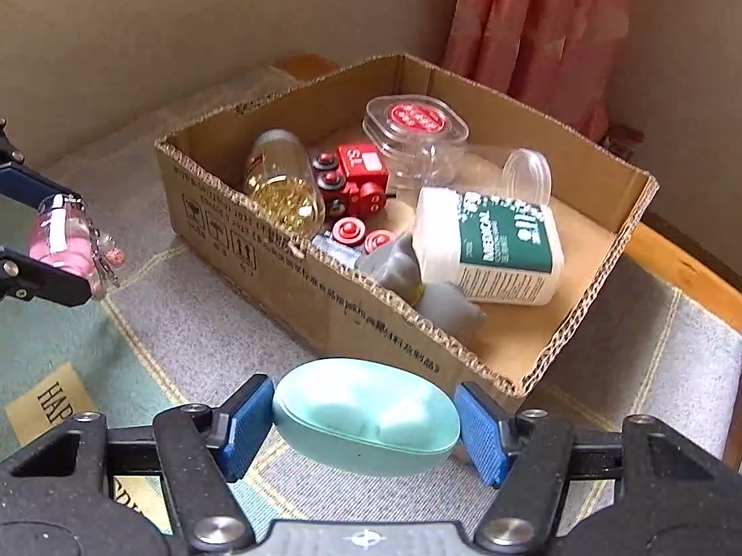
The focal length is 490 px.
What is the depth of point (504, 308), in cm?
29.2
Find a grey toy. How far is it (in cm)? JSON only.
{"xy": [391, 264], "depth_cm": 22.7}
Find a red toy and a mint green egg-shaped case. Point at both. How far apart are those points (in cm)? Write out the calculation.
Red toy: at (350, 174), depth ≈ 31.7 cm
Mint green egg-shaped case: at (354, 416), depth ≈ 12.0 cm
Difference in the image plane ≈ 10.1 cm
Depth difference = 31.7 − 12.0 = 19.7 cm
Total distance = √(difference in the image plane² + depth difference²) = √(10.1² + 19.7²) = 22.1 cm
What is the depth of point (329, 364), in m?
0.132
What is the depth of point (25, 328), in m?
0.262
